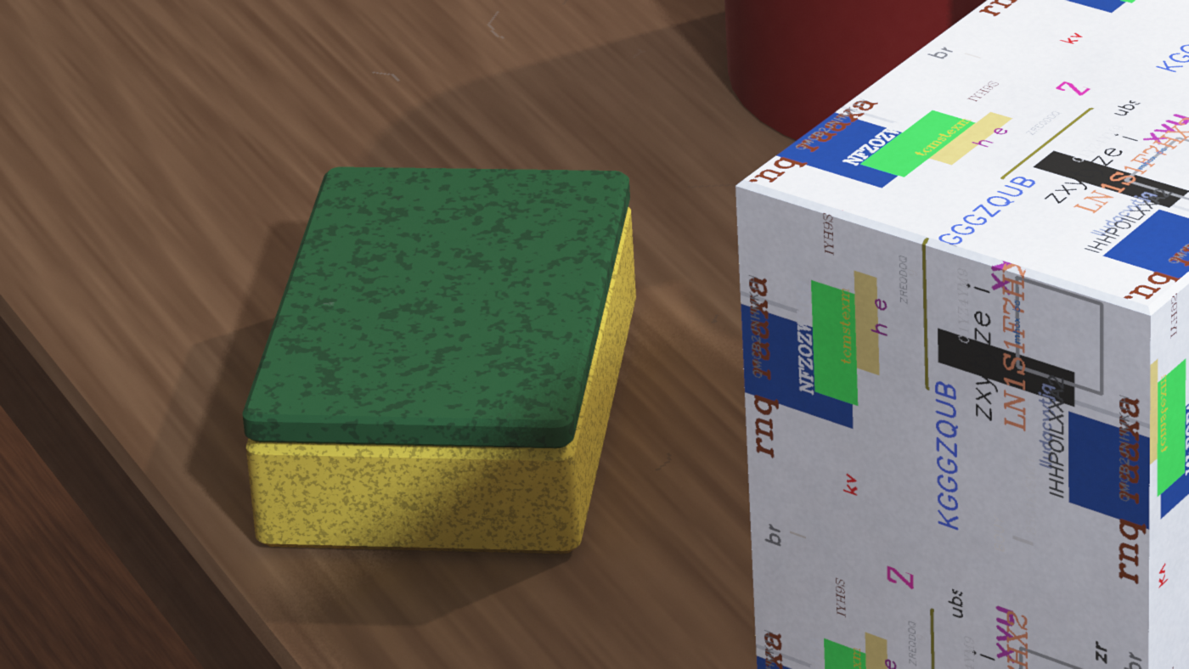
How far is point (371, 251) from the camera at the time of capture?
36.45 inches

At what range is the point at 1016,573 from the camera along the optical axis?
65.7cm

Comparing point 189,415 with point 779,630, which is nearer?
point 779,630

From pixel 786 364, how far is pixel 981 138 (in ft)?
0.132

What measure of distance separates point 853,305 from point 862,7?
0.340 metres

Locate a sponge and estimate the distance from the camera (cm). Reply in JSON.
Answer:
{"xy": [443, 361], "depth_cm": 89.1}

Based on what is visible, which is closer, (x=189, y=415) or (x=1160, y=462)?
(x=1160, y=462)

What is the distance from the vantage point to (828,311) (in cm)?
65.6

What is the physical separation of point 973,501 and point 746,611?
0.216 meters

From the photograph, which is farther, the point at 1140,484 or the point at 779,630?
the point at 779,630

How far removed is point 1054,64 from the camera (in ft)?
2.227

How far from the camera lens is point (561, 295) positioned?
90.9cm

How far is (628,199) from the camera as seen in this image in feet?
3.103

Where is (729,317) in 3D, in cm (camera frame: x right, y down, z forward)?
(2.6, -0.3, 95.5)

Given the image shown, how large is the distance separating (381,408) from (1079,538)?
25.2 cm

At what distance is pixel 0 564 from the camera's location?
2.055 m

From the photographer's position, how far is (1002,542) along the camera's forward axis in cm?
65.6

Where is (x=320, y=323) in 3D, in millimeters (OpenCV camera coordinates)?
(-50, -2, 904)
